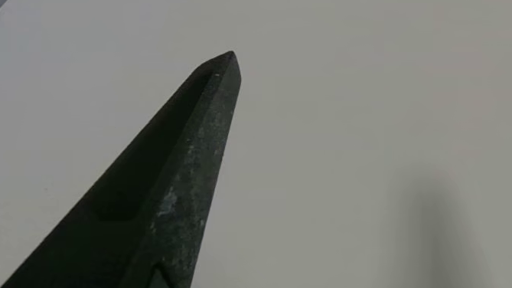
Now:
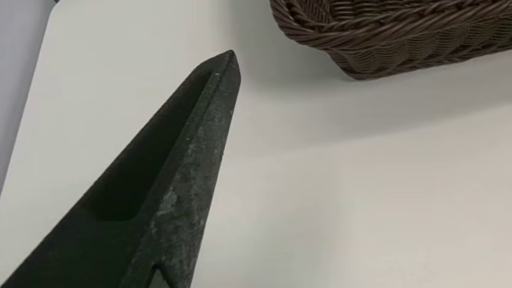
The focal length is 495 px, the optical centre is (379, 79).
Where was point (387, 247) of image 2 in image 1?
out of view
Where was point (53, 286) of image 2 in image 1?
on the gripper
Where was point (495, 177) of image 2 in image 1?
out of view
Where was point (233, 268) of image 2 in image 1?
out of view
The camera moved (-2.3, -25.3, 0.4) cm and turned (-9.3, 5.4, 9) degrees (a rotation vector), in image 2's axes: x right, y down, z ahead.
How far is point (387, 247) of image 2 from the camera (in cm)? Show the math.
Match in image 1: out of view, so can't triangulate
Depth by eye: about 31.3 cm
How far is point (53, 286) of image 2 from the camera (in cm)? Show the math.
Match in image 1: it moves with the camera, so can't triangulate
Depth by eye: about 6.2 cm
